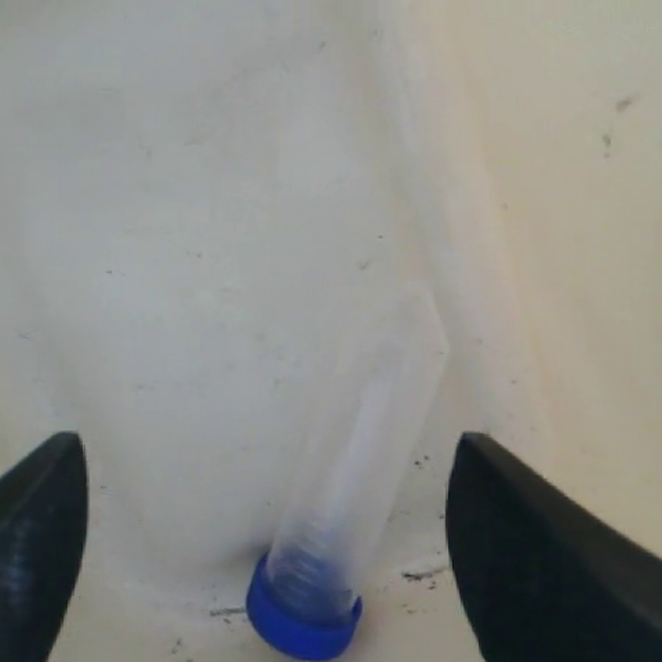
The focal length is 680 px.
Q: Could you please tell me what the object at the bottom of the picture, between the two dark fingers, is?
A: It is a clear plastic tube with a screw cap on it.
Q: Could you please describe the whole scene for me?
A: A clear plastic tube with a blue cap lies on a pale, slightly creased surface scattered with small dark specks and smudges. Two dark gripper fingers reach in from the lower left and lower right, on either side of the tube.
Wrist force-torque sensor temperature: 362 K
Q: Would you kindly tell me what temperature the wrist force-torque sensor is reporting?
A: 362 K
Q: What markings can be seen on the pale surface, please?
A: Small dark specks and smudges
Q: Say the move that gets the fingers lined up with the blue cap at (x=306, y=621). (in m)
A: 0.010 m right, then 0.082 m down
